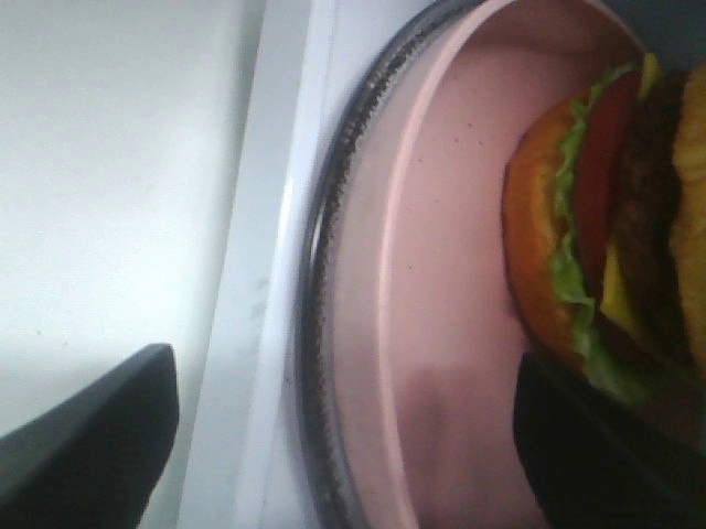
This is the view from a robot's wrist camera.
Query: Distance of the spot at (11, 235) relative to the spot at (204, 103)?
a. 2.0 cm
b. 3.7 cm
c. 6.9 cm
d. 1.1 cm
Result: c
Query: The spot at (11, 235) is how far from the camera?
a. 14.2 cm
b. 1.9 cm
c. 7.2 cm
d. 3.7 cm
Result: a
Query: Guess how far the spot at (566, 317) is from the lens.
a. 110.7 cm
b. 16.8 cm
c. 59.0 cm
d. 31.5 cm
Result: b
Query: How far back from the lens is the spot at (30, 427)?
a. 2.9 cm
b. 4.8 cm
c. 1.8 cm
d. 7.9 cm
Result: d
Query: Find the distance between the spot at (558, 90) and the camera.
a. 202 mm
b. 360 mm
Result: a
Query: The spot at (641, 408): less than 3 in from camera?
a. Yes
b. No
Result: b
